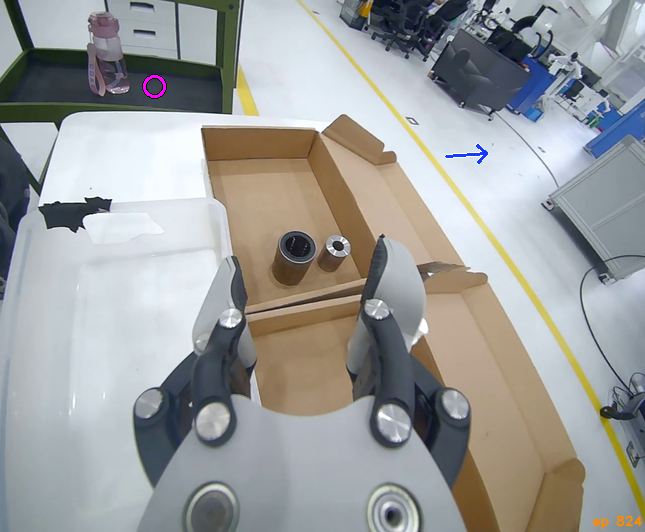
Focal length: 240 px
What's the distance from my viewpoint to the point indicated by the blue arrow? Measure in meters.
about 2.323m
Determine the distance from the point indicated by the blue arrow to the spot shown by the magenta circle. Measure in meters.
about 2.797m
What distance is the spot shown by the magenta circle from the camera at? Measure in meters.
about 0.800m
